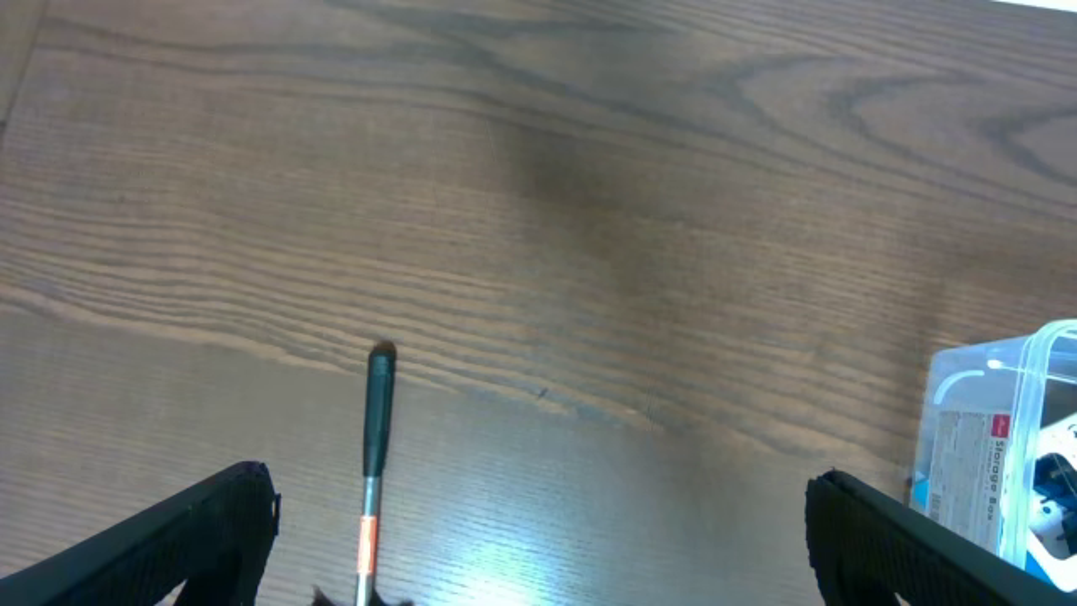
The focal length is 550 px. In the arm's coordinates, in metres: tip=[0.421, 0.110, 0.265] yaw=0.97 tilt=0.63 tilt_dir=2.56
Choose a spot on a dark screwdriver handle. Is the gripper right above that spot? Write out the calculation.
Dark screwdriver handle: pixel (382, 354)
Going straight down, the gripper lands at: (543, 423)
Offset right in the image ≈ -0.108 m
Offset up in the image ≈ 0.045 m
Image right, in the arm's axes = (cos(yaw), sin(yaw)) = (cos(0.97), sin(0.97)) = (0.565, 0.825)
Image up, in the arm's axes = (-sin(yaw), cos(yaw)) = (-0.825, 0.565)
Move = offset right × image right + offset up × image up = -0.108 × (0.565, 0.825) + 0.045 × (-0.825, 0.565) = (-0.098, -0.064) m
Goal = tip + move = (0.421, 0.110) + (-0.098, -0.064) = (0.323, 0.046) m
Length of the move = √((-0.098)² + (-0.064)²) = 0.117 m
Lined up (within 0.02 m)? 0.117 ≥ 0.02, so no
